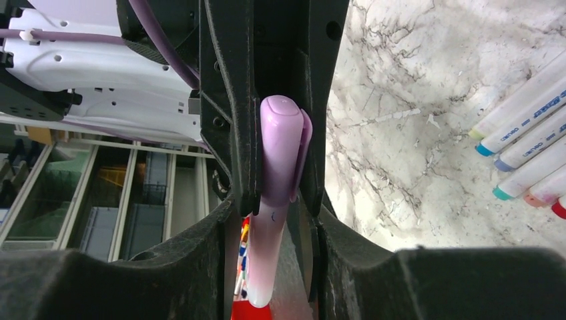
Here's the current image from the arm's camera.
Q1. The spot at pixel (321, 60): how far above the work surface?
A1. Approx. 16.3 cm

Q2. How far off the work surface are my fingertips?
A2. Approx. 16.8 cm

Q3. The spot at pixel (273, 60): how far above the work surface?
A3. Approx. 17.3 cm

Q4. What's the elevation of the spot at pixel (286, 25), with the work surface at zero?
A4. Approx. 17.2 cm

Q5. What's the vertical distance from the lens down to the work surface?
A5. Approx. 22.3 cm

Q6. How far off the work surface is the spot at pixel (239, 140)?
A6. Approx. 19.7 cm

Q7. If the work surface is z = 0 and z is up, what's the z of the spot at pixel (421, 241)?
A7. Approx. 0.0 cm

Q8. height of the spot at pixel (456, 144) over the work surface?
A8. Approx. 0.0 cm

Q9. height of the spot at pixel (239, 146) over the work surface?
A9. Approx. 19.7 cm

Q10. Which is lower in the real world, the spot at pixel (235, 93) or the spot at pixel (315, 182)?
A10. The spot at pixel (315, 182)

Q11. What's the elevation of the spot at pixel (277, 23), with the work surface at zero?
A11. Approx. 17.7 cm

